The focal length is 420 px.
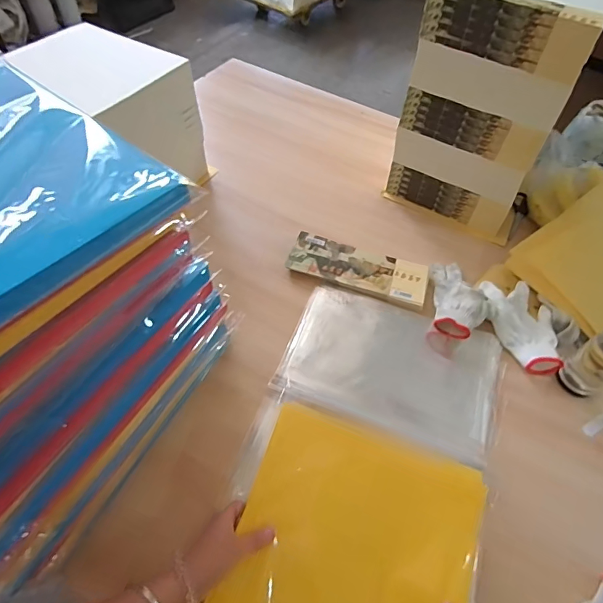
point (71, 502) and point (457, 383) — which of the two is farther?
point (457, 383)

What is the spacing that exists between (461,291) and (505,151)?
10.63 inches

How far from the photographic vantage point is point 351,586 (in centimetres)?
48.4

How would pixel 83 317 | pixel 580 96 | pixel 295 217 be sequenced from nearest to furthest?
pixel 83 317 → pixel 295 217 → pixel 580 96

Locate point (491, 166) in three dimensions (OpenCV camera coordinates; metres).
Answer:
(0.362, -0.258, 0.804)

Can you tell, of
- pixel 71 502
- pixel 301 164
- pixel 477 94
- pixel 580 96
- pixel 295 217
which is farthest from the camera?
pixel 580 96

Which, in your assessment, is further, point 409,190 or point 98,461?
point 409,190

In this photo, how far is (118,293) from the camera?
0.41 meters

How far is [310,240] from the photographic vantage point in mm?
830

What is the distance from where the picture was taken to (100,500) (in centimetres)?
52.3

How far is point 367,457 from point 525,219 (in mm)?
697

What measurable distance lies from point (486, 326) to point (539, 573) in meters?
0.36

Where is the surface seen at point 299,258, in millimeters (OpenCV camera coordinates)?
(-3, -83, 803)

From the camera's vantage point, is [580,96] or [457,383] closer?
[457,383]

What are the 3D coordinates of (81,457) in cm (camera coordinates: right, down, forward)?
(-24.1, 17.0, 46.1)

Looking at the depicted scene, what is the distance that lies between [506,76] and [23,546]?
3.014 feet

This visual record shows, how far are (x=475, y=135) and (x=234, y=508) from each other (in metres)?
0.74

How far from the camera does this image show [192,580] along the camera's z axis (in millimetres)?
430

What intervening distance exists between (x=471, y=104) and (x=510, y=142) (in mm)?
97

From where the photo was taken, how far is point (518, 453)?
626 mm

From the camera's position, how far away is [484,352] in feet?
2.37

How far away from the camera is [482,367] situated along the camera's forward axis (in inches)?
28.02

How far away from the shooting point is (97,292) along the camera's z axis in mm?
383
